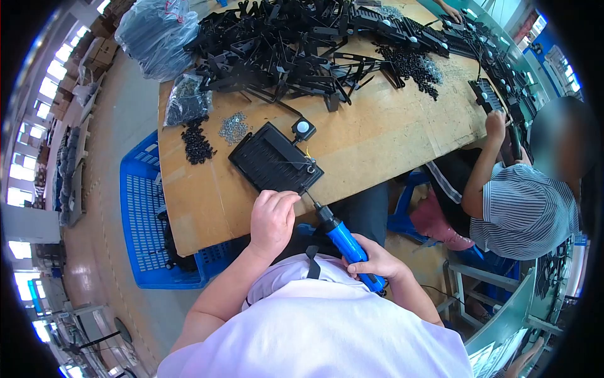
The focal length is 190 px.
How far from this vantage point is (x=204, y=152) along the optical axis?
45.1 centimetres

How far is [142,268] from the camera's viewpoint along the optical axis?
0.571 meters

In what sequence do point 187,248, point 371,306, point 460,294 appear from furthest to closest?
point 460,294 > point 187,248 > point 371,306

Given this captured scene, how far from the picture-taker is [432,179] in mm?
621

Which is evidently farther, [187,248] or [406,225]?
[406,225]

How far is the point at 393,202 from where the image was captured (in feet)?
3.359

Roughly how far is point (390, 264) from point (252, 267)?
26.7 cm

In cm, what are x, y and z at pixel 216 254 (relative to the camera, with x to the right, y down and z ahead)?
(-29.7, 21.8, 61.6)

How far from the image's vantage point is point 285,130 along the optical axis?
1.416 ft

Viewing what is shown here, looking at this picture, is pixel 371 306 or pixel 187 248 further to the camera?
pixel 187 248

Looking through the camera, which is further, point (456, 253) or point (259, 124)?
point (456, 253)

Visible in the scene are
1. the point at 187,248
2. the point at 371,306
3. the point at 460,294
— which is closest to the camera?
the point at 371,306

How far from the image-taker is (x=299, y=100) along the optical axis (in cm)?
44.4

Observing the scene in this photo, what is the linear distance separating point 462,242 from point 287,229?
766 millimetres

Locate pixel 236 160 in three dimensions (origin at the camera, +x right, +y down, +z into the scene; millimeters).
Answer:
(-146, -72, 424)

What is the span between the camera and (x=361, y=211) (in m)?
0.458

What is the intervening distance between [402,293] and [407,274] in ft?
0.160

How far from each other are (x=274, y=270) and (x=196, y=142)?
38.5 cm

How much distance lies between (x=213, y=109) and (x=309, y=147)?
0.971 ft

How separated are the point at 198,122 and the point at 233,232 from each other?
1.042 ft

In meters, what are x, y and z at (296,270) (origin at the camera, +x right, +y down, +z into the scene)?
(-0.008, 0.157, 0.369)

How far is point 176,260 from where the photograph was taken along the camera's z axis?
74.5 centimetres

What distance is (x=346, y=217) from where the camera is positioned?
46.6 centimetres
